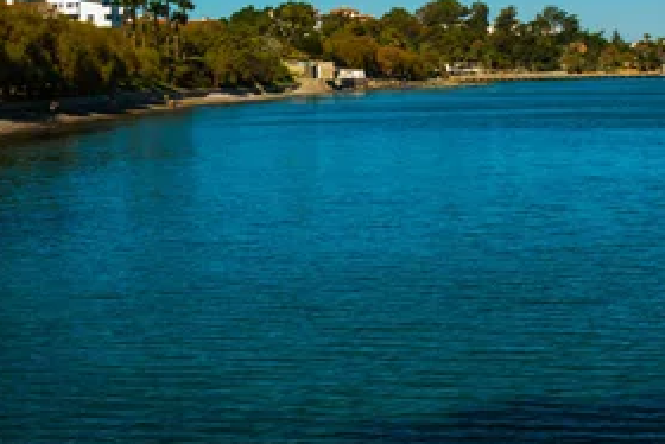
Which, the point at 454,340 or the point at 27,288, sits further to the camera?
the point at 27,288

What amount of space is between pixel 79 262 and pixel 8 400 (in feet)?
48.3

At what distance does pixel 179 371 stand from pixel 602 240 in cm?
1837

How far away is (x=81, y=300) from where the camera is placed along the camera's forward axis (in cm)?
2705

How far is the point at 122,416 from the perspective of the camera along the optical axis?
17.5 m

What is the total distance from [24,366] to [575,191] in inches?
1358

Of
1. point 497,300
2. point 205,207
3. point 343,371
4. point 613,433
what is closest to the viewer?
point 613,433

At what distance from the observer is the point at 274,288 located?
28.0 metres

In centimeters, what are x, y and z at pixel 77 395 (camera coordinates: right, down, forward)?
(-402, 273, 1867)

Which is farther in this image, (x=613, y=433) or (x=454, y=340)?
(x=454, y=340)

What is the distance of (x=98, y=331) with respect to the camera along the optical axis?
23.5m

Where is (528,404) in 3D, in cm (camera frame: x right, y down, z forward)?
(294, 274, 1772)

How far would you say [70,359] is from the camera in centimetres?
2110

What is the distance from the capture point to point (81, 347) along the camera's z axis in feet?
72.4

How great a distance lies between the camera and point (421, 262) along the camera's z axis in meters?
31.7

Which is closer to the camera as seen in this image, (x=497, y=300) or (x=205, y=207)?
(x=497, y=300)

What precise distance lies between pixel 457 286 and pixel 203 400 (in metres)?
10.7

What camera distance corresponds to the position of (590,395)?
59.5 feet

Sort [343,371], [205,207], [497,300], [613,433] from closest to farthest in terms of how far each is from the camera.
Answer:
1. [613,433]
2. [343,371]
3. [497,300]
4. [205,207]

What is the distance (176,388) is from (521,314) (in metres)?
8.27

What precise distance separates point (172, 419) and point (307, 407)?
2.03m

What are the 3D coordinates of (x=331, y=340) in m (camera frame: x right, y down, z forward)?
(-0.02, 2.22, 22.12)

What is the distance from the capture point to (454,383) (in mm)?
18986
